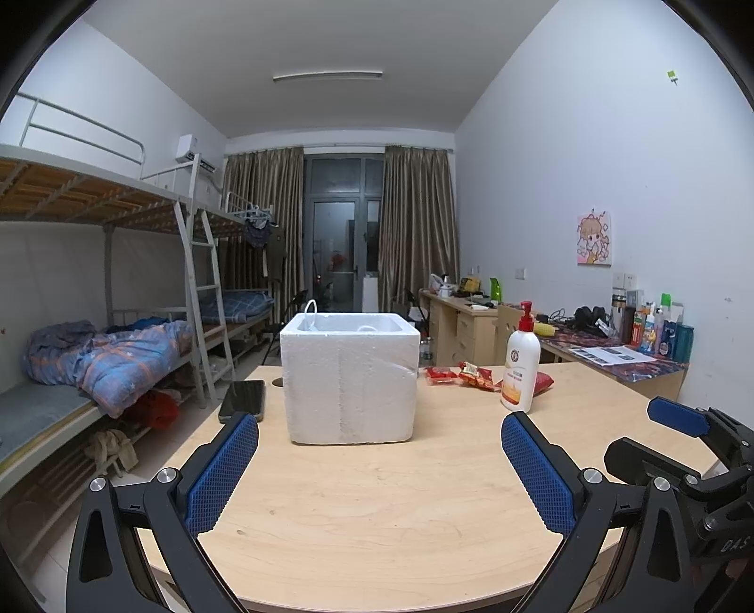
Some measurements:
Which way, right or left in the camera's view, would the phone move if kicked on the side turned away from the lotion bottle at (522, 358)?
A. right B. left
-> A
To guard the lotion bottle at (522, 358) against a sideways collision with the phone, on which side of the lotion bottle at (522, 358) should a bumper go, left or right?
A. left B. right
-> A
